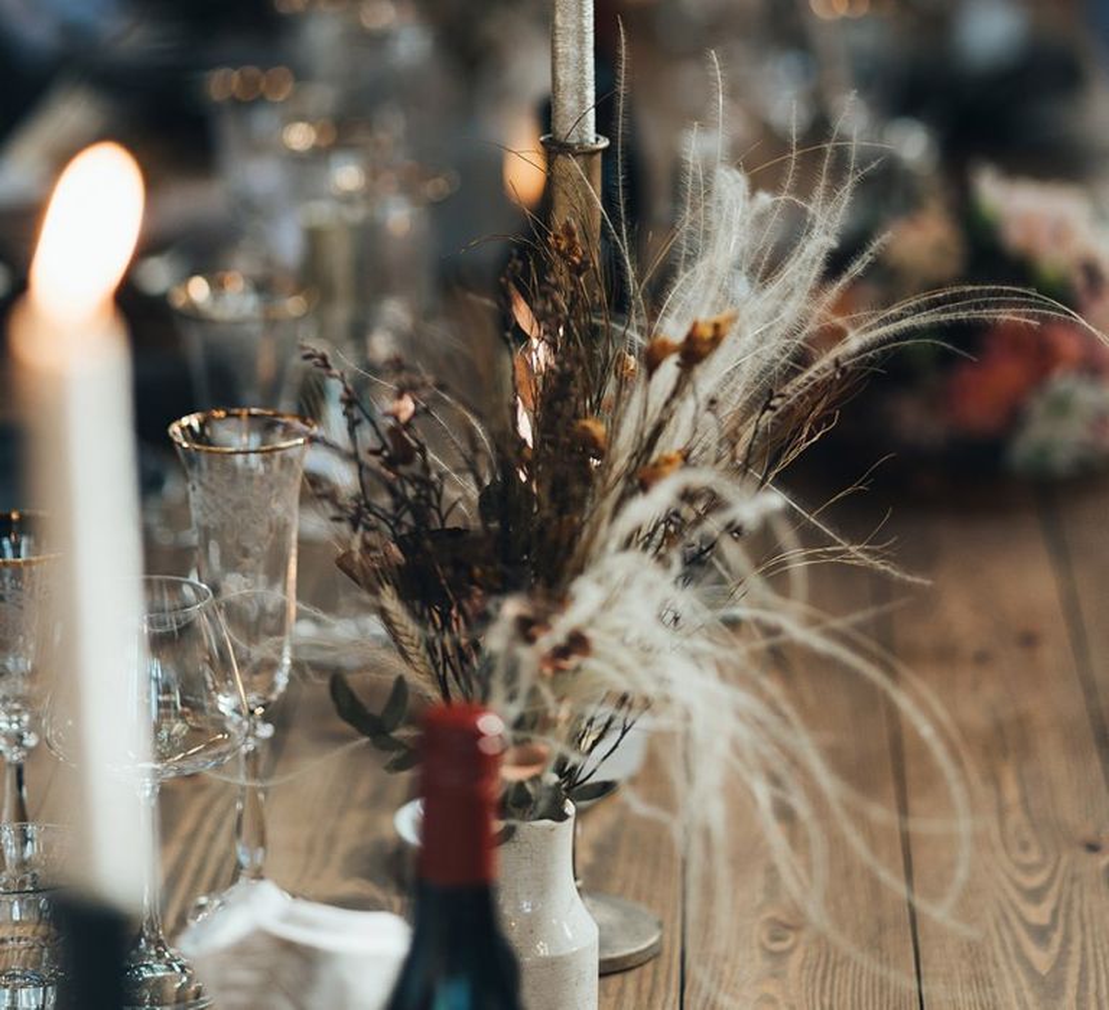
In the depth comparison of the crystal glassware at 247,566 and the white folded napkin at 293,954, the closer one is the white folded napkin.
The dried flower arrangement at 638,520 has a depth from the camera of 1.08 m.
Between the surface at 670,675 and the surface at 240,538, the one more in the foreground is the surface at 670,675.
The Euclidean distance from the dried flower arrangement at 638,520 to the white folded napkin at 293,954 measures 0.21 m.
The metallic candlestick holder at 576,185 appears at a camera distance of 1.22 m.
